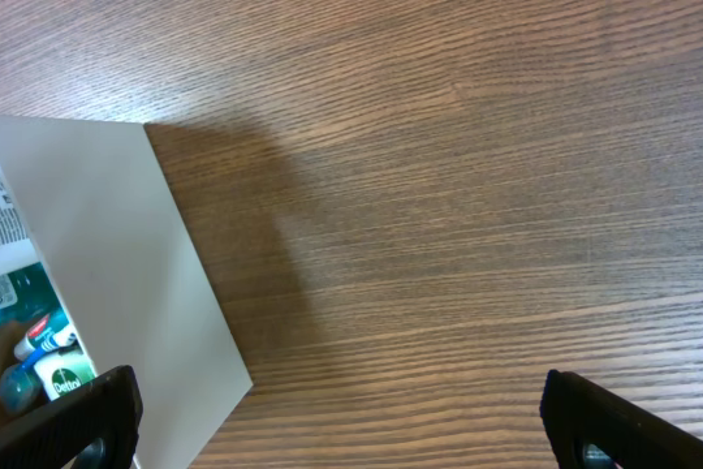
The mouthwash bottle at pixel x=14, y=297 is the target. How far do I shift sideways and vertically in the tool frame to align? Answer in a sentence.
It's 21 cm to the left and 7 cm down.

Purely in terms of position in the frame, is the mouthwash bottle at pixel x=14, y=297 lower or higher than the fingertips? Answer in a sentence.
In the frame, the mouthwash bottle at pixel x=14, y=297 appears higher than the fingertips.

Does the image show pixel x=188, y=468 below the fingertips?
Yes.

